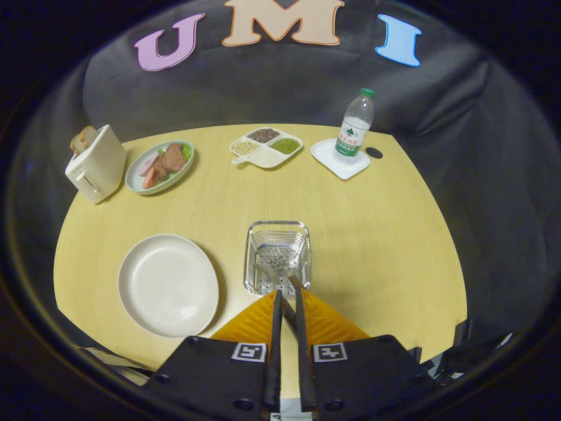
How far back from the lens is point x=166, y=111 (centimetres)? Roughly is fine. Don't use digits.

fifty-seven centimetres

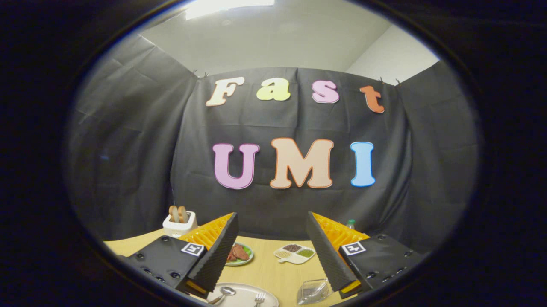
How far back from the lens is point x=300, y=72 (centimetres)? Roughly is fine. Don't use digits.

ninety-two centimetres

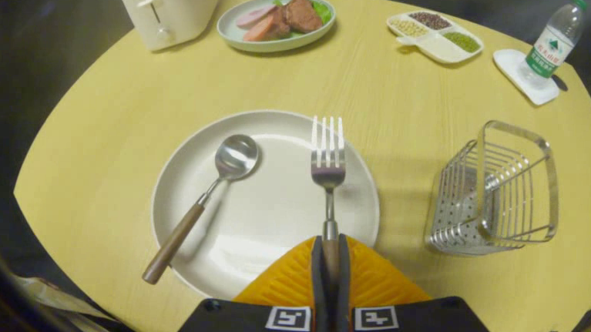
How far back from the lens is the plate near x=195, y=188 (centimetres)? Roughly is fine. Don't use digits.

twenty-five centimetres

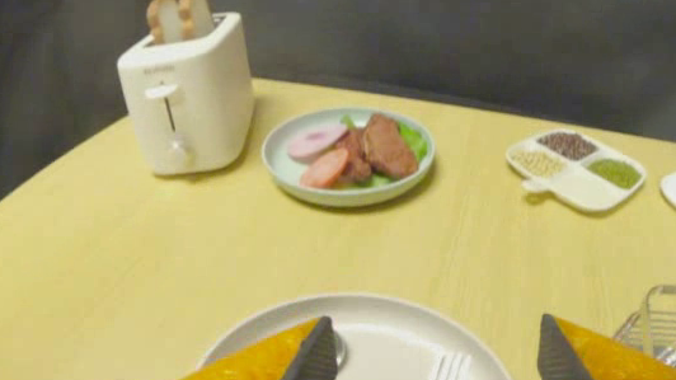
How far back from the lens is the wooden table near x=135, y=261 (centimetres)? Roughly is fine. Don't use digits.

forty centimetres

